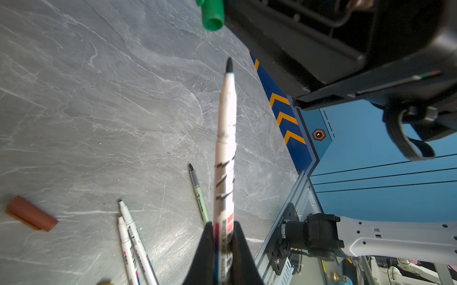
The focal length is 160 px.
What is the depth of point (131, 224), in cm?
20.9
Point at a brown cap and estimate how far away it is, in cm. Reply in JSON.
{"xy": [35, 215], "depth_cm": 15.6}
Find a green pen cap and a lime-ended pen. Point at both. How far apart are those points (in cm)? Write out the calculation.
Green pen cap: pixel (215, 13), depth ≈ 7.1 cm
Lime-ended pen: pixel (200, 199), depth ≈ 29.0 cm
Offset across the image ≈ 15.8 cm
Depth offset = 29.0 - 7.1 = 21.9 cm
Straight-line distance = sqrt(offset across the image^2 + depth offset^2) = sqrt(15.8^2 + 21.9^2) = 27.0 cm
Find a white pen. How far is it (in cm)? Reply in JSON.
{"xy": [145, 262], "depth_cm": 20.9}
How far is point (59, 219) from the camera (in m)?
0.17
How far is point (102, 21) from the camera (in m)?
0.26
